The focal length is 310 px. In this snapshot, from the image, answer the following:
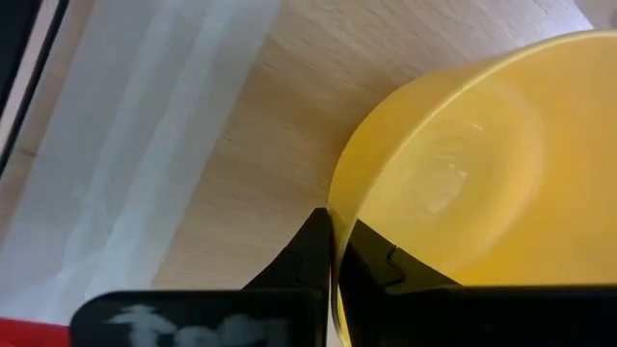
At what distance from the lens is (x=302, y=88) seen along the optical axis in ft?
0.443

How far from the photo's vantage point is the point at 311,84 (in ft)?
0.445

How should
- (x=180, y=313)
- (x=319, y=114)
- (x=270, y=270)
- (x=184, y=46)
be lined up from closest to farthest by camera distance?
1. (x=180, y=313)
2. (x=270, y=270)
3. (x=184, y=46)
4. (x=319, y=114)

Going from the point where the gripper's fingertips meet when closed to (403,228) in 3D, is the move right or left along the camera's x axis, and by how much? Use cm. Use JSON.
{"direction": "right", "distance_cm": 3.5}

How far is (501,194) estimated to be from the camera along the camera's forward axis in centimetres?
14.7

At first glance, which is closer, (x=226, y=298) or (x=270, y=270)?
(x=226, y=298)

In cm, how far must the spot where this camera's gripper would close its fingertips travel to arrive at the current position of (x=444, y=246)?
7.4

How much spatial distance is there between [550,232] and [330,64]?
12.3cm

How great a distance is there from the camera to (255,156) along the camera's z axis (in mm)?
138

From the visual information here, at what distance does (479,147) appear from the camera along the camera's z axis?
141 mm

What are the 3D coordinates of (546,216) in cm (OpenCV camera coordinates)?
(10.8, 2.0, 14.0)

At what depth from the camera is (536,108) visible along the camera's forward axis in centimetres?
12.5

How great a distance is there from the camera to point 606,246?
0.406ft

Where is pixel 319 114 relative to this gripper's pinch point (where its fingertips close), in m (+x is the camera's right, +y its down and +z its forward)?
(-0.004, -0.045, 0.032)

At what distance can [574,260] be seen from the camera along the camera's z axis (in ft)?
0.427

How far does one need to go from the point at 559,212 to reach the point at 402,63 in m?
0.096

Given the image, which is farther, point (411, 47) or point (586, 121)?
point (411, 47)

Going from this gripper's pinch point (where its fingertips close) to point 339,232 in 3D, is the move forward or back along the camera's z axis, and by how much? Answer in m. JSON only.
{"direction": "back", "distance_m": 0.020}

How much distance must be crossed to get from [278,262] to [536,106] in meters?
0.123

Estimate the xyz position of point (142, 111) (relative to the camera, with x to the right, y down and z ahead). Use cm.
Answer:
(-6.2, -2.3, 11.8)

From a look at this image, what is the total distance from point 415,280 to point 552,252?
0.379ft

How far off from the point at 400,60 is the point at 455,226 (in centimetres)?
8.4

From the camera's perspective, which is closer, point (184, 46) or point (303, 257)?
point (303, 257)

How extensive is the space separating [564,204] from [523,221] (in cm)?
1.7

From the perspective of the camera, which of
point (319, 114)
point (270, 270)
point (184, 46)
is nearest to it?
point (270, 270)

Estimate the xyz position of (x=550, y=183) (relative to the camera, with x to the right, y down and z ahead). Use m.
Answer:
(0.109, 0.005, 0.137)

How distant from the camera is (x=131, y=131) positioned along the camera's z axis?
11.9 centimetres
